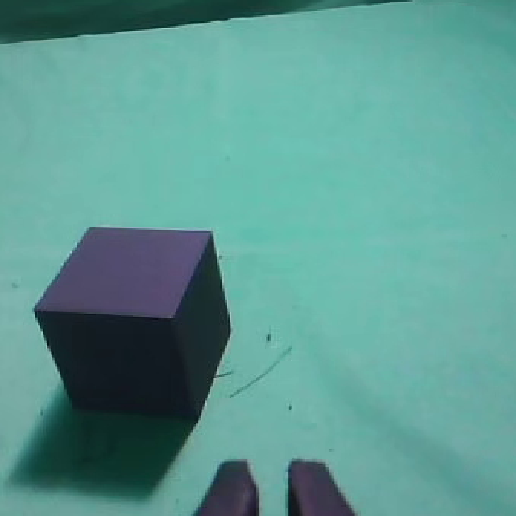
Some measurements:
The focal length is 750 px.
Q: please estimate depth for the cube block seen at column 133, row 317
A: 0.277 m
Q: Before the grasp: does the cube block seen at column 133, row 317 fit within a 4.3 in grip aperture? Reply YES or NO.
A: YES
